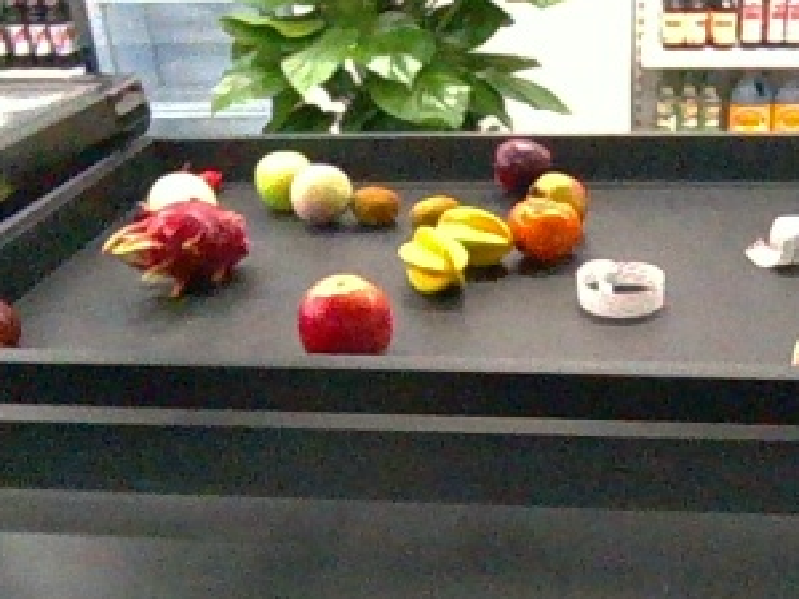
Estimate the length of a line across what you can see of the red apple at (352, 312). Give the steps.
Actual span ≈ 8.8 cm
Endpoints: (300, 312), (391, 312)
Apparent span = 391 − 300 = 91 px
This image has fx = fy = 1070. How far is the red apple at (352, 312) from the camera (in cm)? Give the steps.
Distance from the camera = focal length × actual span / apparent span = 1070 × 8.8 / 91 = 103.5 cm
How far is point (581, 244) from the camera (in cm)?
131.8
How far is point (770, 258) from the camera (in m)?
1.254
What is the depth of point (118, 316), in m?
1.166
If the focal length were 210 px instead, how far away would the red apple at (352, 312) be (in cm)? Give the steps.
Distance from the camera = focal length × actual span / apparent span = 210 × 8.8 / 91 = 20.3 cm
